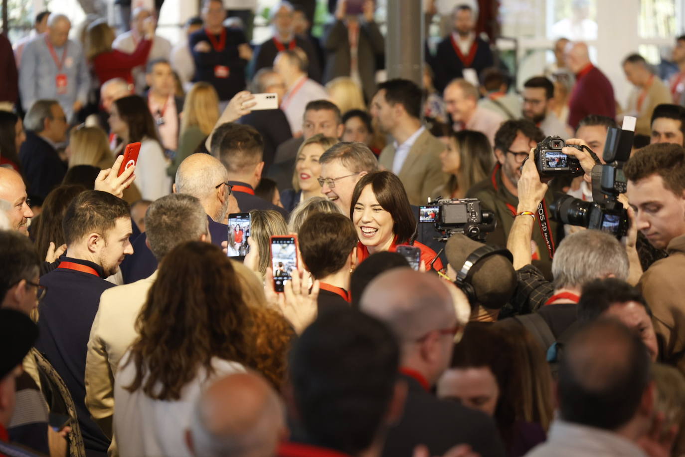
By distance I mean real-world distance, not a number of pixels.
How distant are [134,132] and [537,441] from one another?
9.11 meters

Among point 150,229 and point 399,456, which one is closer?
point 399,456

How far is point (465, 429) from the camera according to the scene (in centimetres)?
465

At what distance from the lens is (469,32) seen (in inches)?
904

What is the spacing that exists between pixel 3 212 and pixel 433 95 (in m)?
13.2

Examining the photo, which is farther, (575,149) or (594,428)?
(575,149)

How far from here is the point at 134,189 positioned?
13273 millimetres

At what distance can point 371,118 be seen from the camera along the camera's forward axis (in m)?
19.5

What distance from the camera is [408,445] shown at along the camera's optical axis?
182 inches

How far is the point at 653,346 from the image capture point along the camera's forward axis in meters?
6.48

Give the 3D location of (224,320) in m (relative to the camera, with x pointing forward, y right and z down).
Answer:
(5.77, -0.36, 0.28)

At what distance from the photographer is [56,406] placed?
21.4 ft

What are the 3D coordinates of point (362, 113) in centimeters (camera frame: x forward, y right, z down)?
(1689, 17, -102)

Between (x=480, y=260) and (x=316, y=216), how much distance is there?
28.0 inches

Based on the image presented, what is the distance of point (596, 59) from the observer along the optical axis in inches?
1231

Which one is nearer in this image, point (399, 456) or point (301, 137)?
point (399, 456)

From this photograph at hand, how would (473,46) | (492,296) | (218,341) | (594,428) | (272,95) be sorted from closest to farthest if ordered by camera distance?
(594,428) < (218,341) < (492,296) < (272,95) < (473,46)

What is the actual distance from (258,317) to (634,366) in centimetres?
199

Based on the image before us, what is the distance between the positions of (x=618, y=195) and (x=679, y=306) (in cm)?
155

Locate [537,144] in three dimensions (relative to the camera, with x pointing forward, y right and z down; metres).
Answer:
(9.70, 0.99, -0.43)

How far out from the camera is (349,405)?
13.0ft

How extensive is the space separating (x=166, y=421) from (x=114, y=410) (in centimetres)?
59

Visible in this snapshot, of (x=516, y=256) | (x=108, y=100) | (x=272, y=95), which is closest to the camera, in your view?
(x=516, y=256)
